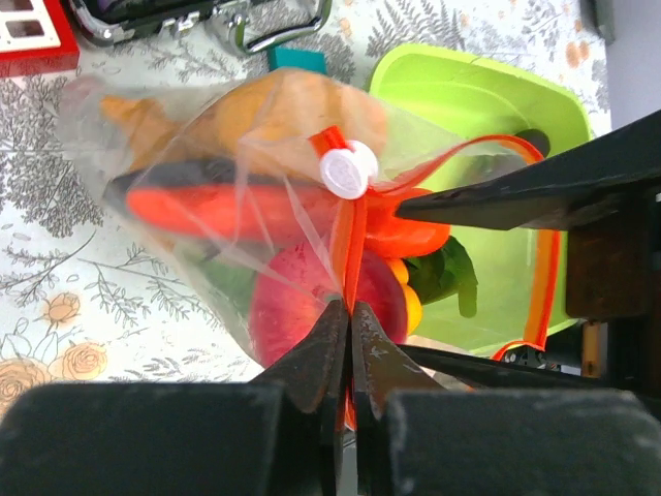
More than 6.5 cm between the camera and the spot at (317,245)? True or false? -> True.
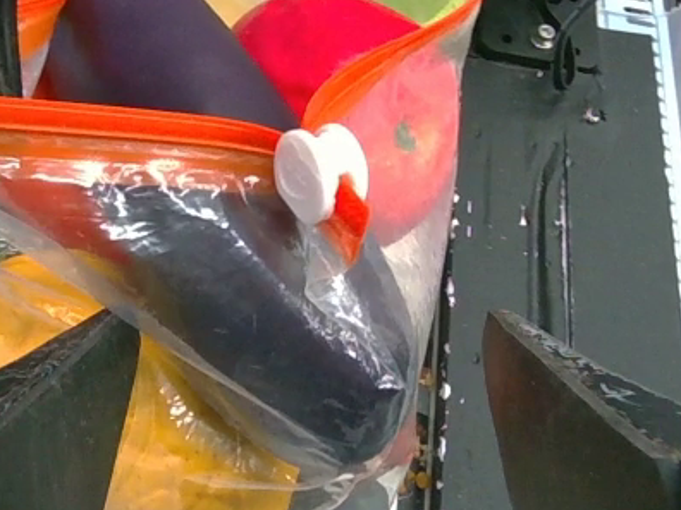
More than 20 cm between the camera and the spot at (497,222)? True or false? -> True.
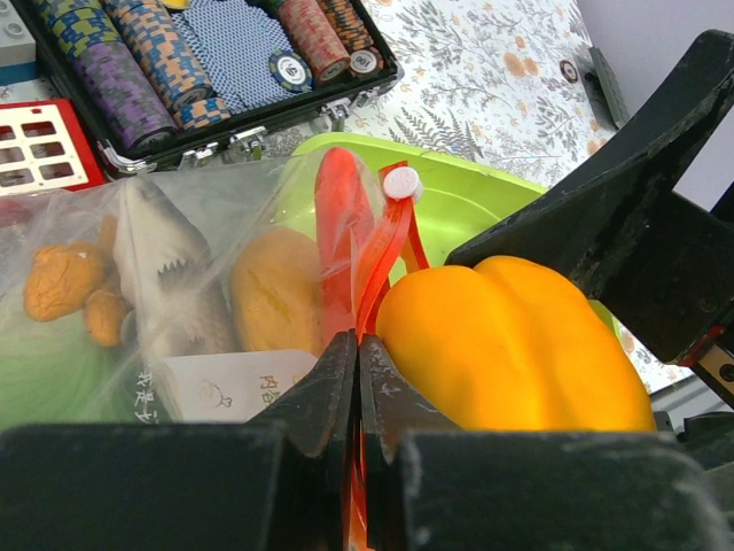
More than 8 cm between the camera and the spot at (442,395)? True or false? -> True.
